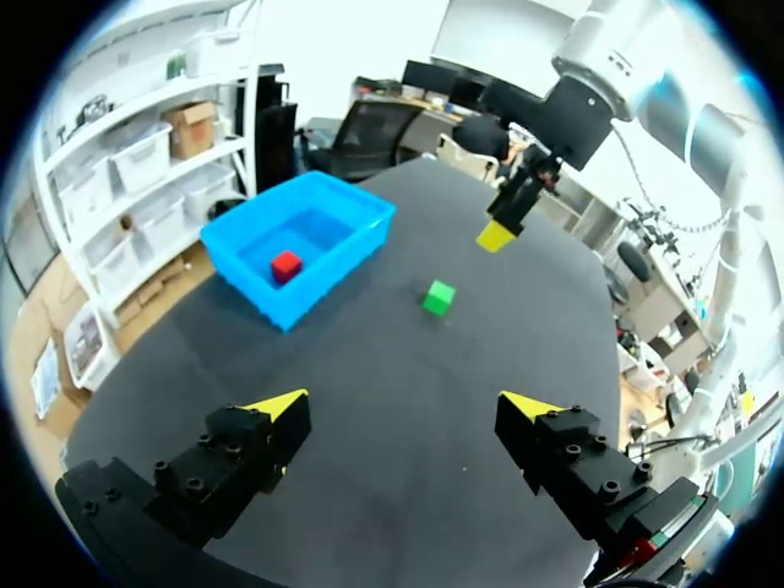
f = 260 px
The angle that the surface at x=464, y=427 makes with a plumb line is 90°.
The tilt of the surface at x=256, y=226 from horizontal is 85°.
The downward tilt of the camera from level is 47°.
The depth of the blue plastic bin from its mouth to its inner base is 68mm.
